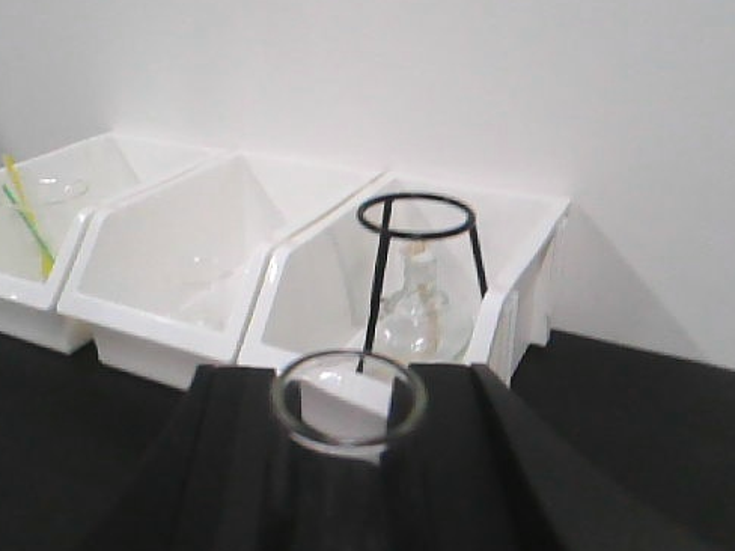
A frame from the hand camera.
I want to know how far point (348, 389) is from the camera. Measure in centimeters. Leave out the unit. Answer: 11.9
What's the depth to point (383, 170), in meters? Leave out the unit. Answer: 0.652
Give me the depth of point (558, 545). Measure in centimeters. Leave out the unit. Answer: 7.4
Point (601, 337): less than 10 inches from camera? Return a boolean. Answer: false
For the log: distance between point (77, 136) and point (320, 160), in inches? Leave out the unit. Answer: 11.9
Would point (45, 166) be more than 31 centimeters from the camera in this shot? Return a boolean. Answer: true
